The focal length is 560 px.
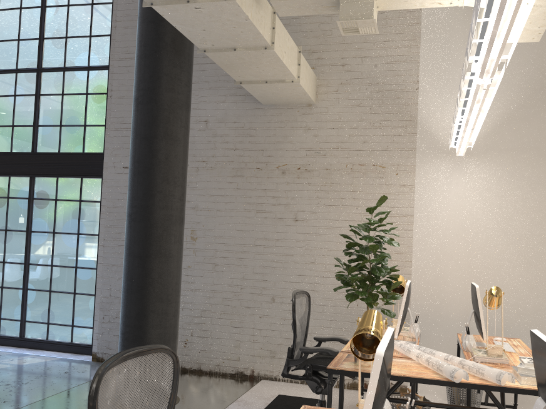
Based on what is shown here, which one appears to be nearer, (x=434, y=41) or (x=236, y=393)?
(x=236, y=393)

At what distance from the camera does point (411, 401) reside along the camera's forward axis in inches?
135

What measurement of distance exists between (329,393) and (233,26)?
2.56m

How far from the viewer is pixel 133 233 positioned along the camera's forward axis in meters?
4.91

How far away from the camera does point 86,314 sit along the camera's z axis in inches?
273

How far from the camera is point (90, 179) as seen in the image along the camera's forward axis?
707 centimetres

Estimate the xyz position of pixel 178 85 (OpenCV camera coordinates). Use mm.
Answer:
(-849, -1062, 5030)

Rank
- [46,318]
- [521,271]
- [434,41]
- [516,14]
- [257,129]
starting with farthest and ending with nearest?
[46,318], [257,129], [434,41], [521,271], [516,14]

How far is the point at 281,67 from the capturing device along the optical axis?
4.85 metres

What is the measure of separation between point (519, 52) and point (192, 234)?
154 inches

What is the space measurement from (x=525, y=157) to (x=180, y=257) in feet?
11.4

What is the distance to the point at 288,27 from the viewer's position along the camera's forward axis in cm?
618

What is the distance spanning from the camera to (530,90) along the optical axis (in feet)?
17.9

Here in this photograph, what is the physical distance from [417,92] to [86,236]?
4.34 m

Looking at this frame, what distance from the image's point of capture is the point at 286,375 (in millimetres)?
4280

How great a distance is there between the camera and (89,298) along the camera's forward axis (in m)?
6.95

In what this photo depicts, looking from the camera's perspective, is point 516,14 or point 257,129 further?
point 257,129

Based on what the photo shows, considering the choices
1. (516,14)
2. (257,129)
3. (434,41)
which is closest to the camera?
(516,14)

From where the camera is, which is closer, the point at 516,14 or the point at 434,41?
the point at 516,14

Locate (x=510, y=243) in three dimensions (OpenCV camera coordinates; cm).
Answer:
(232, 38, 537)

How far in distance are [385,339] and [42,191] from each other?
6508 millimetres

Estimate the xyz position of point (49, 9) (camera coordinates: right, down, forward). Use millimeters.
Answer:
(-2930, -2559, 7435)

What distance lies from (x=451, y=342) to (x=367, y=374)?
2.53m
